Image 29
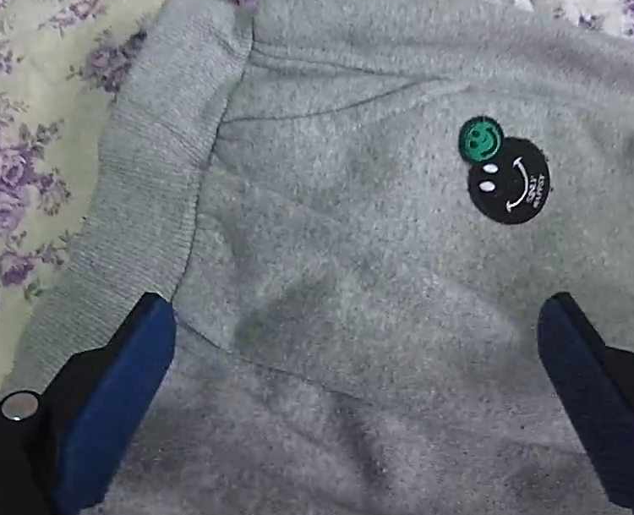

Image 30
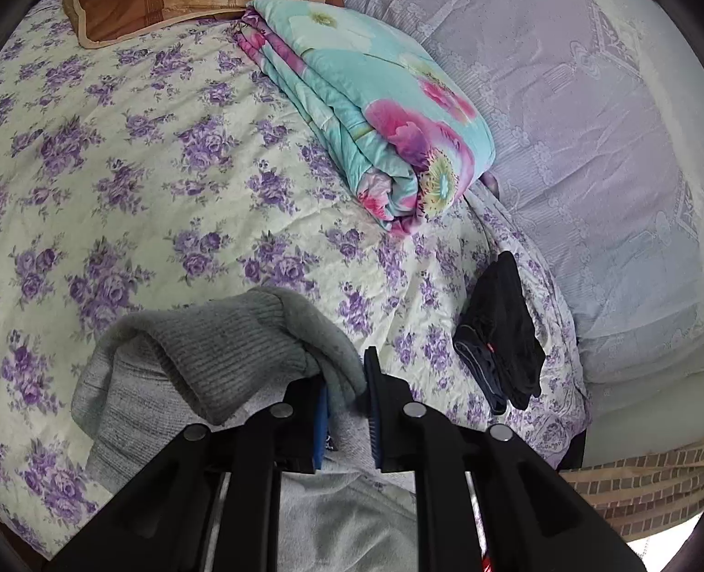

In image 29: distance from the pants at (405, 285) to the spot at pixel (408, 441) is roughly 2.1 inches
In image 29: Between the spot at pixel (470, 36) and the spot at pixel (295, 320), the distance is 5.4 inches.
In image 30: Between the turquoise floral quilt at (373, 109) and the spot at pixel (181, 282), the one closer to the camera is the spot at pixel (181, 282).
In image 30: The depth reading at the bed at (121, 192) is 6.4 inches.
